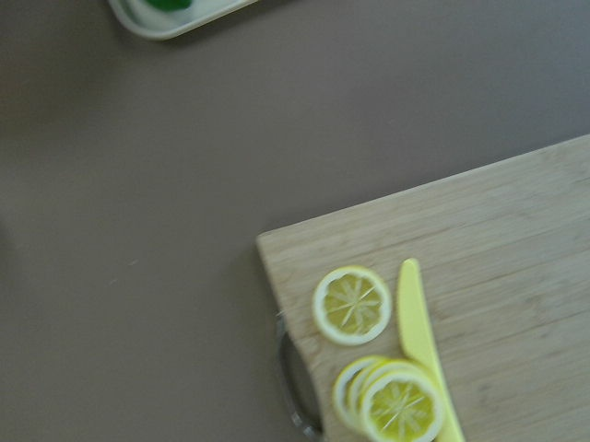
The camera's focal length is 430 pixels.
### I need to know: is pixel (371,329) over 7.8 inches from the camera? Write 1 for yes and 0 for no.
1

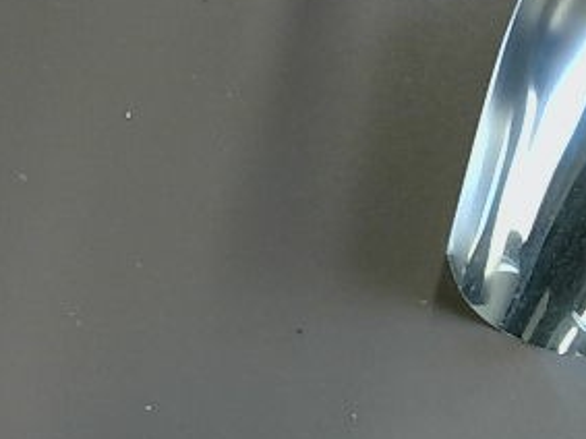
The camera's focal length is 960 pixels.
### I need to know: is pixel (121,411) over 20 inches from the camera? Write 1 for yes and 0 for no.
0

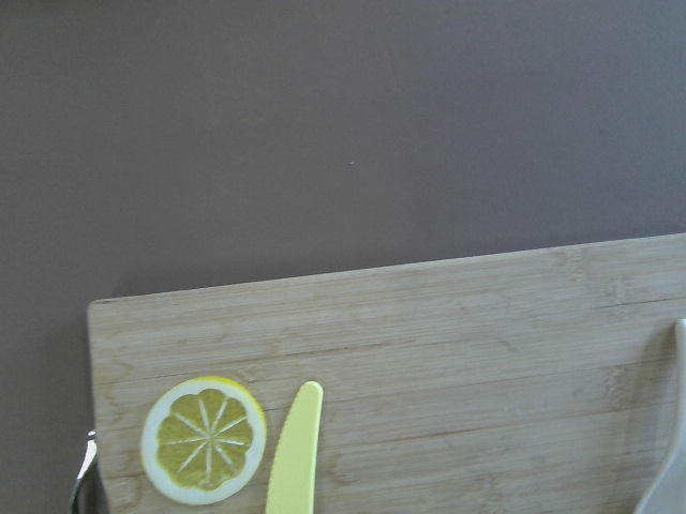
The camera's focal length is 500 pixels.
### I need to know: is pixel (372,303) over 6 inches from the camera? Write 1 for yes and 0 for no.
1

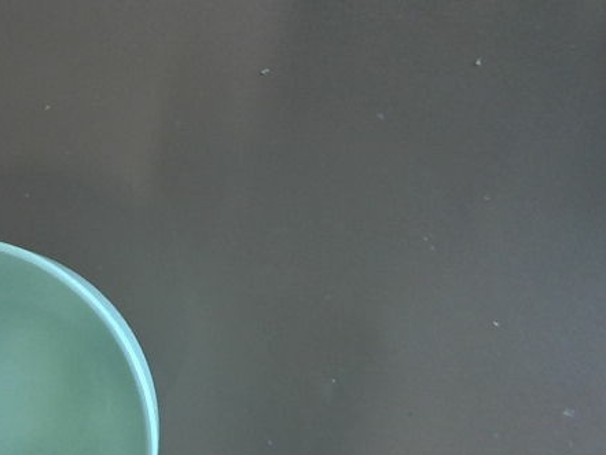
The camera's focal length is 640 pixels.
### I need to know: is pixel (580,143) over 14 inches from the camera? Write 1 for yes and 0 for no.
0

